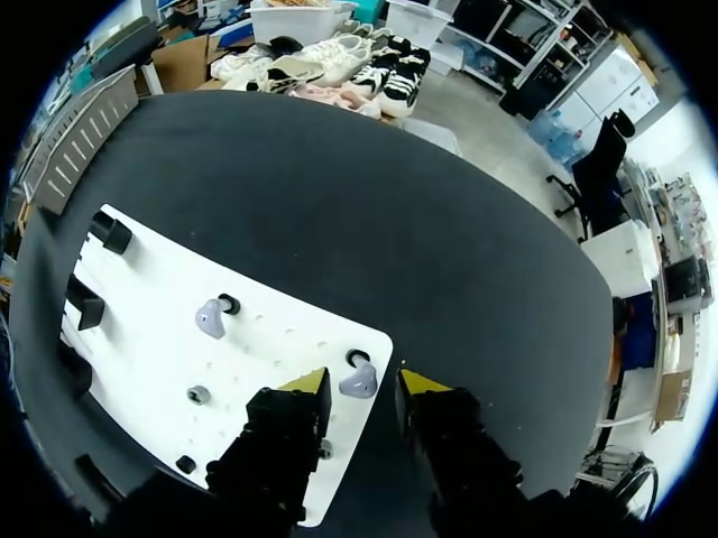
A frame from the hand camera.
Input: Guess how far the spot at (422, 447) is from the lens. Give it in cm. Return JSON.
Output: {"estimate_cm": 6.3}
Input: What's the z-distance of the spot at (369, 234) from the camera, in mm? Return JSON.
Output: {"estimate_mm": 162}
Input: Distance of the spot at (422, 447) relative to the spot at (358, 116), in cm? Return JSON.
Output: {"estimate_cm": 25.6}
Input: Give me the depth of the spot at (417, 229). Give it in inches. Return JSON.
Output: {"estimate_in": 6.7}
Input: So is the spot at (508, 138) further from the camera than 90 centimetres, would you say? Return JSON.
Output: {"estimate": true}
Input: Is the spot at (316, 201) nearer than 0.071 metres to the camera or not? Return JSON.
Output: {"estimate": false}
